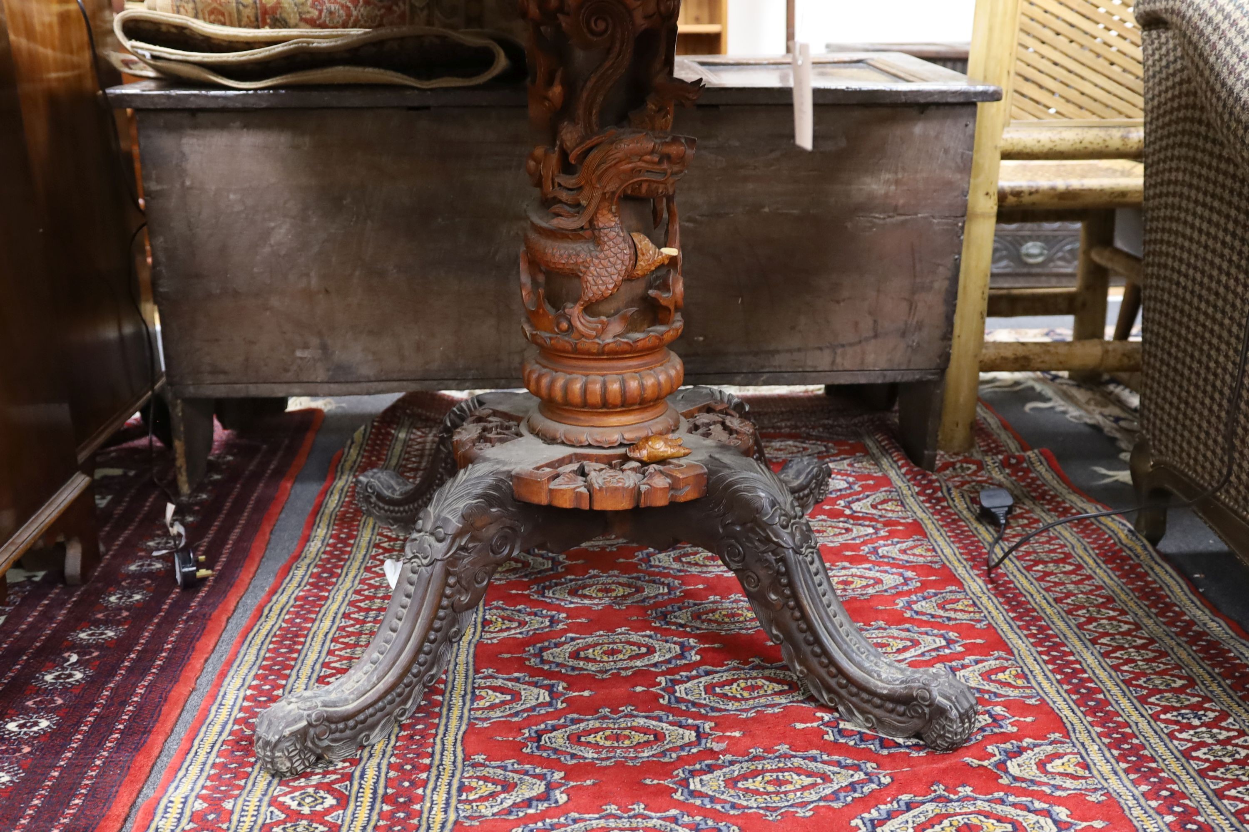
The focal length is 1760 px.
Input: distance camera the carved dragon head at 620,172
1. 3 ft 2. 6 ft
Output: 2. 6 ft
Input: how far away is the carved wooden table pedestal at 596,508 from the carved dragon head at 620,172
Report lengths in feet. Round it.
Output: 1 ft
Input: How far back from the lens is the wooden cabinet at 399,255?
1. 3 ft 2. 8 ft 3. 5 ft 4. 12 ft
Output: 2. 8 ft
